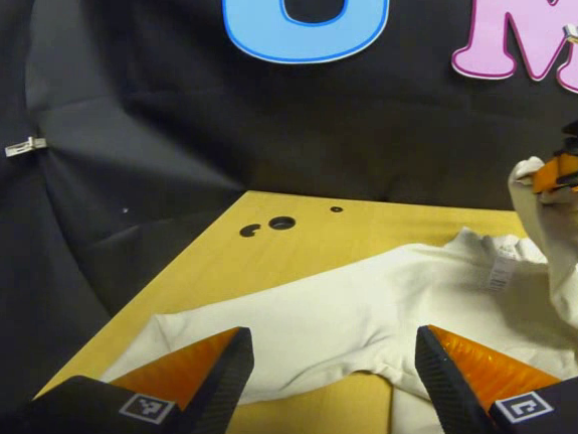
Question: Could you estimate how far point 264,62 is from the camera?
Answer: 20.6 inches

Question: Please verify whether the lens is less than 9 inches from point 257,271.
Answer: no

Question: Check which of point 266,337 and point 348,266 is farther from the camera.
Answer: point 348,266

